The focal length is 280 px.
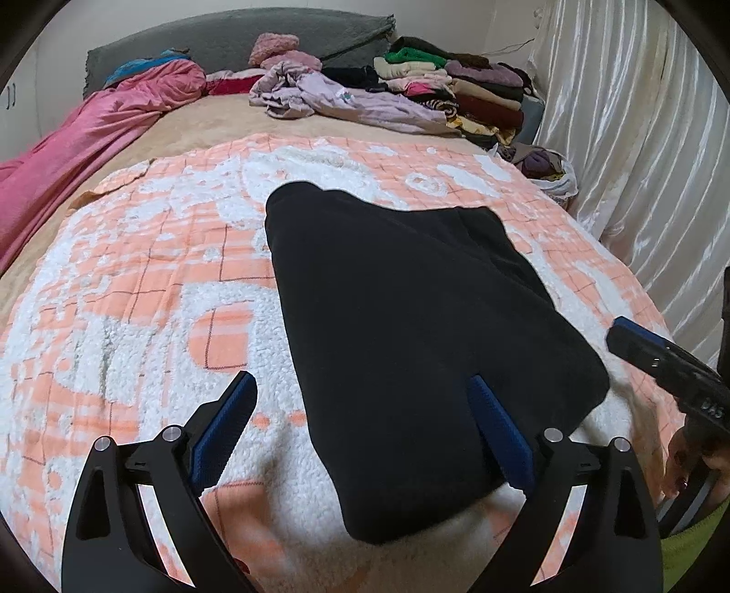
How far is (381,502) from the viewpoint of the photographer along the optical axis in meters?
0.091

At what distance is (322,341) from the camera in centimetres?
13.5

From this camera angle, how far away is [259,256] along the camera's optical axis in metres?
0.228

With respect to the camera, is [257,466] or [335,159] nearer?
[257,466]

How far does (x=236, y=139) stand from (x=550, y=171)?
1.479 m

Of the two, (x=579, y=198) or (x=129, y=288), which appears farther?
(x=579, y=198)

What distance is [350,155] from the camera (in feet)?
1.406

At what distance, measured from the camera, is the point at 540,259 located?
1.004 feet

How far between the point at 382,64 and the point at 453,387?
77.32 inches

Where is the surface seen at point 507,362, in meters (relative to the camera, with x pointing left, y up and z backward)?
(-0.077, -0.033, -0.132)

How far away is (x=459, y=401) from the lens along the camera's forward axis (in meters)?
0.115

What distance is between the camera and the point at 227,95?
991mm

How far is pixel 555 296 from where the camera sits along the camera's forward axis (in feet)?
0.850

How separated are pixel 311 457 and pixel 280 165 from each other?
1.236 ft

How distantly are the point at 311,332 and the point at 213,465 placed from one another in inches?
3.27

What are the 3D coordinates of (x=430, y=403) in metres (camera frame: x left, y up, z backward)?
(-0.030, -0.045, -0.114)

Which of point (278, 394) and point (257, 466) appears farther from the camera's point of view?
point (278, 394)

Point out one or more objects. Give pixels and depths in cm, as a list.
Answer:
- folded black garment [411, 337]: 13.4 cm
- orange-and-white blanket [137, 292]: 17.8 cm
